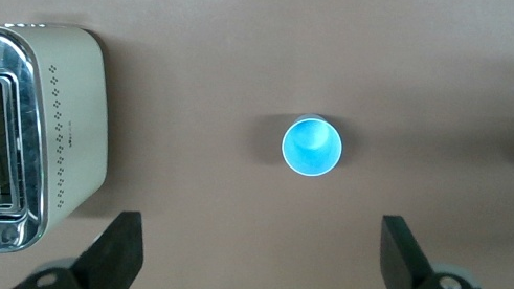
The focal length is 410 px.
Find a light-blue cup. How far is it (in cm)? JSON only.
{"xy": [311, 142], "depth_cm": 59.9}
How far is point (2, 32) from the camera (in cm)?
42.0
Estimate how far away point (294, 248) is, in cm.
63.6
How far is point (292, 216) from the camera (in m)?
0.63
